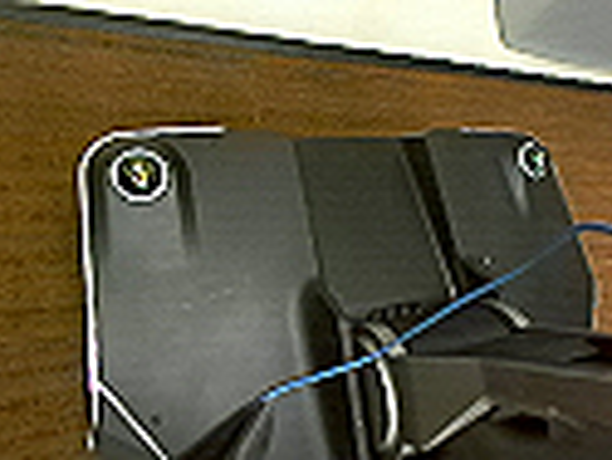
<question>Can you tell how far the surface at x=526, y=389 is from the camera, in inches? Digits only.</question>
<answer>10.4</answer>
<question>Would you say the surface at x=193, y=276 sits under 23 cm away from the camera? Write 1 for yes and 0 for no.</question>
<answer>0</answer>
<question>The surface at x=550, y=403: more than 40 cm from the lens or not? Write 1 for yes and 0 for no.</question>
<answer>0</answer>
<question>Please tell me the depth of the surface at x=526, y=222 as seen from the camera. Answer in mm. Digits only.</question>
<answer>609</answer>
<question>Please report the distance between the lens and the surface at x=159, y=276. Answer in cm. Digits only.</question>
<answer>44.6</answer>
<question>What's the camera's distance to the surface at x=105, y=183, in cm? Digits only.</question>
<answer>45.0</answer>
